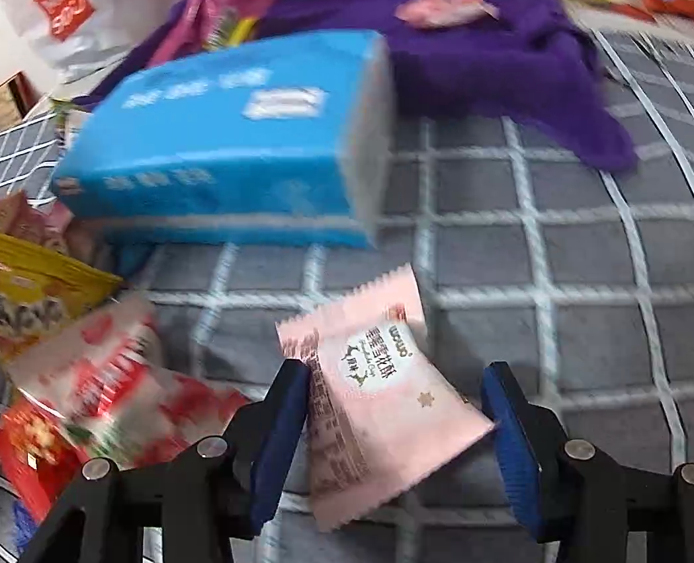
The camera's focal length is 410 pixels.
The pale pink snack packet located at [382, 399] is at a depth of 10.2 centimeters.
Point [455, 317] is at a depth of 13.6 centimeters.
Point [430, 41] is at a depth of 23.2 centimeters.
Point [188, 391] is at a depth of 12.6 centimeters.
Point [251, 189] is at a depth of 13.6 centimeters.
